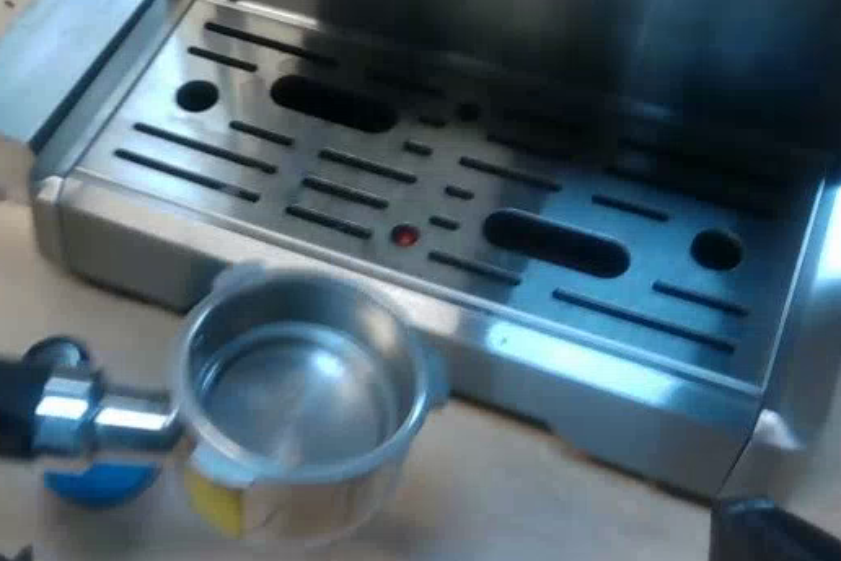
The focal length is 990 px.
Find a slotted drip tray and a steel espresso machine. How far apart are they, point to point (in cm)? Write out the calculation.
Slotted drip tray: pixel (644, 234), depth ≈ 37.8 cm
Steel espresso machine: pixel (585, 165), depth ≈ 39.6 cm
Offset in the image plane ≈ 3.5 cm
Depth offset = 39.6 − 37.8 = 1.8 cm
Straight-line distance = √(offset in the image plane² + depth offset²) = √(3.5² + 1.8²) = 3.9 cm
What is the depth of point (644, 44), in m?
0.39
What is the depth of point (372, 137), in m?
0.41
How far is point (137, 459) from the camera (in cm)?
24.9
